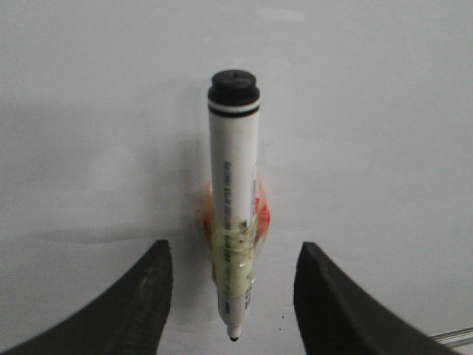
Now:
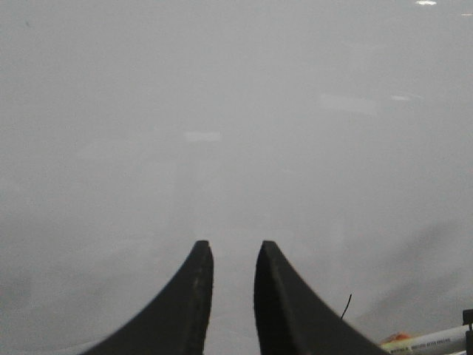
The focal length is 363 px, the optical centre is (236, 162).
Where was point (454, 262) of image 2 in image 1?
out of view
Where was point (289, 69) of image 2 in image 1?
out of view
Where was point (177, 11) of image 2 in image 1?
out of view
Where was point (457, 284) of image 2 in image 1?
out of view
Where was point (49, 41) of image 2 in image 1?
out of view
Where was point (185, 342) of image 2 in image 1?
on the gripper
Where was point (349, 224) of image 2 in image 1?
out of view
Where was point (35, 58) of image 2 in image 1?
out of view
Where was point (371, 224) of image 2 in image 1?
out of view
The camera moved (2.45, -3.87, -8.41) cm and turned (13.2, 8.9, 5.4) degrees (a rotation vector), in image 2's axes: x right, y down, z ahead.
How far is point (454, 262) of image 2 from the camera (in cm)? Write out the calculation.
Match in image 1: out of view, so can't triangulate
Estimated depth ≈ 36.1 cm
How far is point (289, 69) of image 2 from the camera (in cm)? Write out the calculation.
Match in image 1: out of view, so can't triangulate
Estimated depth ≈ 25.4 cm
